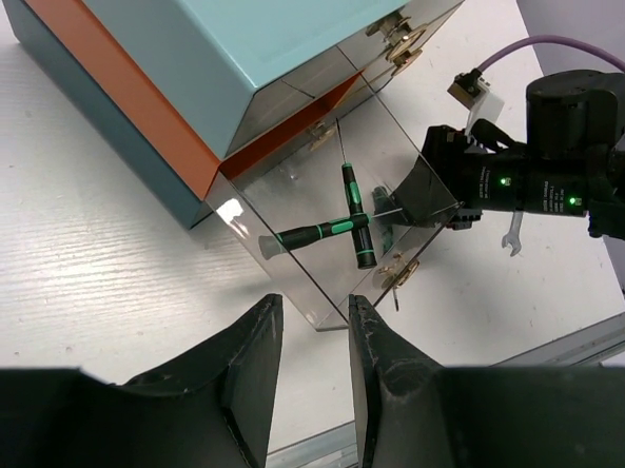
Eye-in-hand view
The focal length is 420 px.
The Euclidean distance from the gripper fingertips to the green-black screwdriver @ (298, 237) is 7.2 inches.
